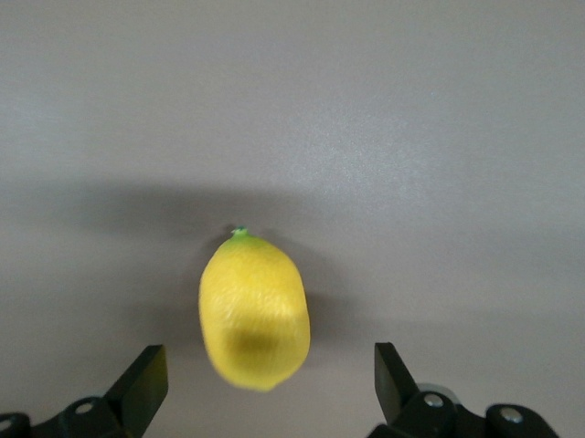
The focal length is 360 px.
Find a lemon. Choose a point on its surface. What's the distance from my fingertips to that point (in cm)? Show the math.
Where the fingertips would meet: at (271, 349), depth ≈ 16.4 cm
Lemon: at (252, 301), depth ≈ 18.2 cm
Ahead = object depth - fingertip depth = 18.2 - 16.4 = 1.8 cm
Right of the fingertips ≈ -1.1 cm
Down from the fingertips ≈ -1.8 cm
Straight-line distance = sqrt(ahead^2 + right^2 + down^2) = sqrt(1.8^2 + (-1.1)^2 + (-1.8)^2) = 2.8 cm
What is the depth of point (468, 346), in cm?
23.9
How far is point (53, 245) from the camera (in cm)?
22.5
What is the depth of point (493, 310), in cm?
23.7
